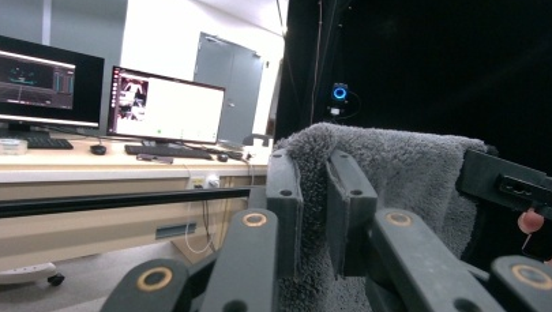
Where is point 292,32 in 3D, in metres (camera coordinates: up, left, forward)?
(0.565, -0.075, 1.346)

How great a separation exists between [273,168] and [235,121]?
183.89 inches

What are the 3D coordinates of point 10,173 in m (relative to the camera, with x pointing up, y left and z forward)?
(-0.061, 0.910, 1.008)

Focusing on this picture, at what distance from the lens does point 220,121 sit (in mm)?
1883

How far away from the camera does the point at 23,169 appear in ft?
3.40

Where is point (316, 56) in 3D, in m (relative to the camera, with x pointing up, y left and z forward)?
(0.482, -0.198, 1.433)

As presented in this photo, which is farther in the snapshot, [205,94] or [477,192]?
[205,94]

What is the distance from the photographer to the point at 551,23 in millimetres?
912

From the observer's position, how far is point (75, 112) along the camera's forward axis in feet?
4.79

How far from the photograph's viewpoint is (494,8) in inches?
40.17

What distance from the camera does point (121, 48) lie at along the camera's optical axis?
68.34 inches

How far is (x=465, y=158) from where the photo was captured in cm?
15.9

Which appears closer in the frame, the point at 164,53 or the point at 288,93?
the point at 288,93

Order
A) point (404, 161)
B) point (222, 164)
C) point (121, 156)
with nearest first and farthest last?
point (404, 161) → point (121, 156) → point (222, 164)

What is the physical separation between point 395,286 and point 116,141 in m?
1.79

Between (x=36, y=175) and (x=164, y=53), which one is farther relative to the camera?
(x=164, y=53)

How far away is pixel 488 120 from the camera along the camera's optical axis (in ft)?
3.43

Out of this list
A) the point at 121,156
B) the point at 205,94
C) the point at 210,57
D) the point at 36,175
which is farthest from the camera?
the point at 210,57

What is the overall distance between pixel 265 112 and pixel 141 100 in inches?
135.13

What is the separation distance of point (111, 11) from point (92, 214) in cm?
114.4

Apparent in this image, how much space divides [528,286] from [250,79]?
4.78m

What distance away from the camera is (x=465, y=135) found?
110.7 cm

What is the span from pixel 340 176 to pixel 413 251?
1.32 inches
